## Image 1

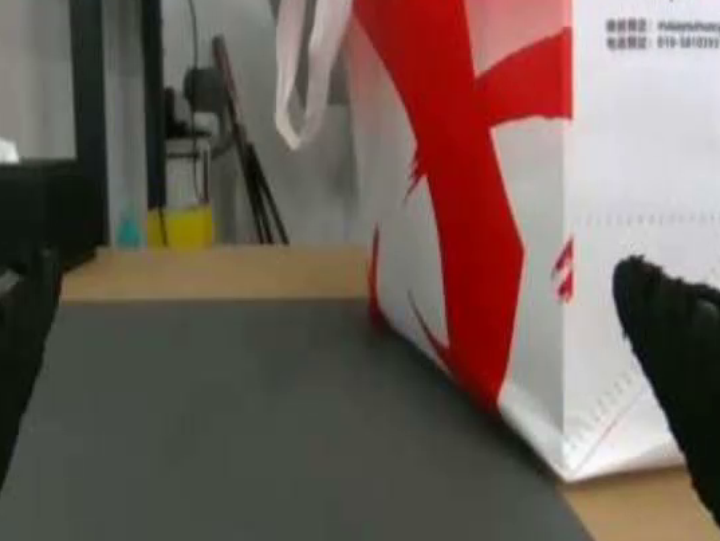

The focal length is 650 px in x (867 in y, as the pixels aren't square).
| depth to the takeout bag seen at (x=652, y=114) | 12.3 inches |
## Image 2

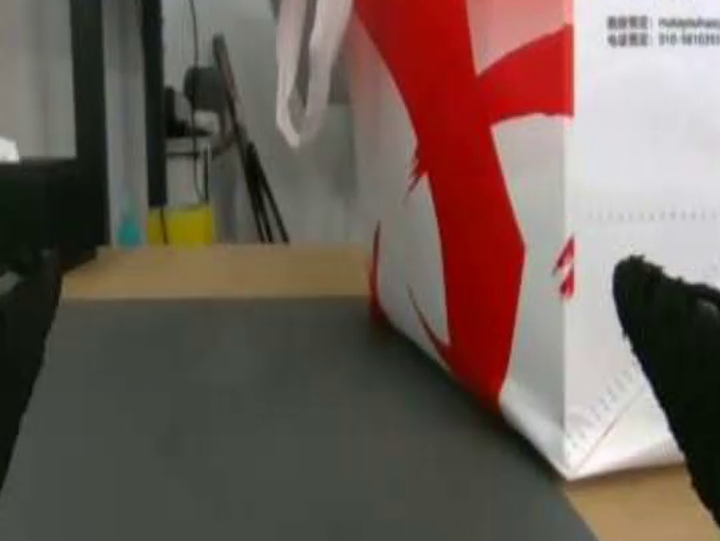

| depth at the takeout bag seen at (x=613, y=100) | 12.2 inches |
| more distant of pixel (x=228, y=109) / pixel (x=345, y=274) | pixel (x=228, y=109) |
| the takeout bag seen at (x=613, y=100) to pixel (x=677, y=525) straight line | 5.6 inches |
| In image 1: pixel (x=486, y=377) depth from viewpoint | 13.7 inches |
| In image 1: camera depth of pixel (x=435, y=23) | 13.5 inches |
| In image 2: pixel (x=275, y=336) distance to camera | 19.9 inches |
